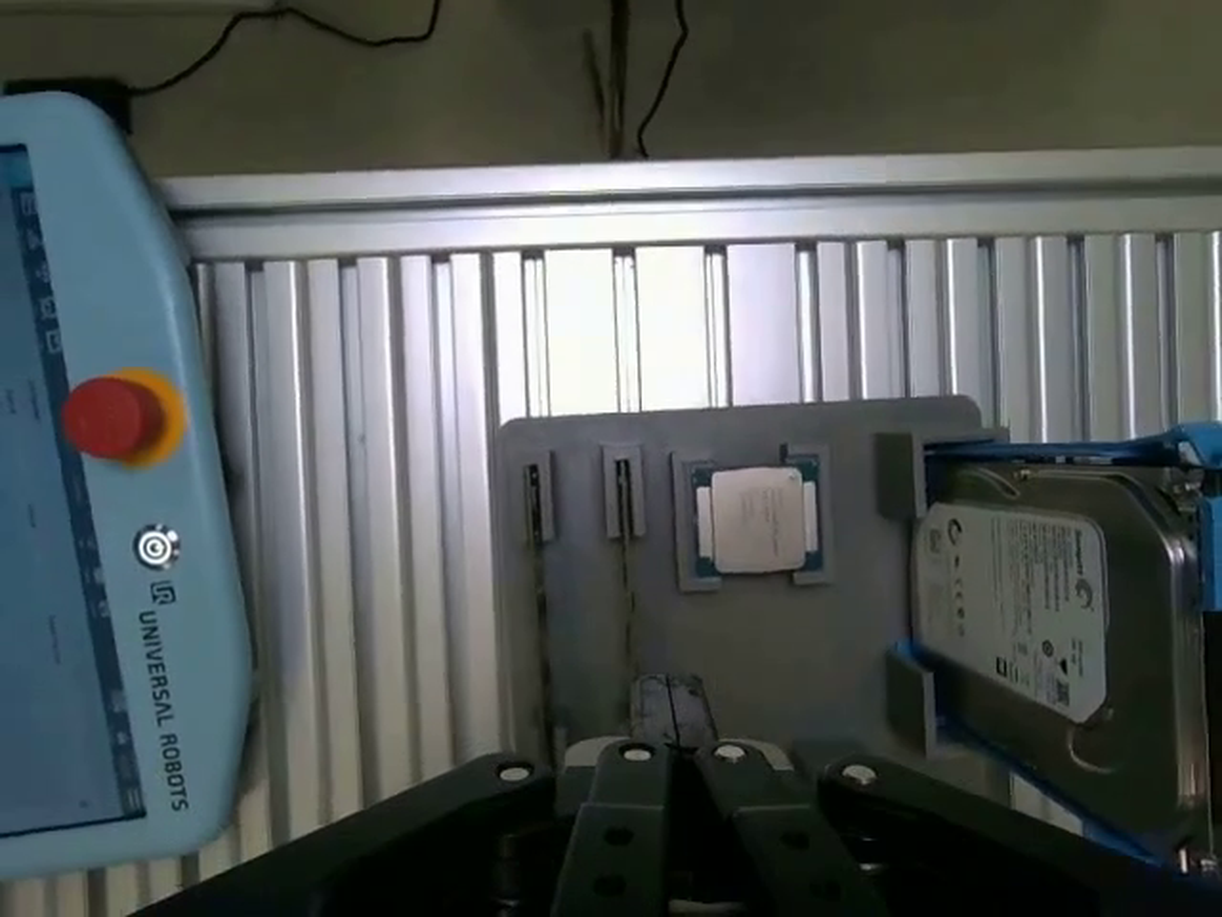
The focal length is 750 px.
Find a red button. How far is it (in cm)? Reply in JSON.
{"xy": [111, 415], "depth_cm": 26.2}
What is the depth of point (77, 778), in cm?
29.4
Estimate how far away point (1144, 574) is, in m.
0.186
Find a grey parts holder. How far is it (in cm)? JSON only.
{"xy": [600, 606], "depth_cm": 31.9}
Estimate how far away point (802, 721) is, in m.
0.321
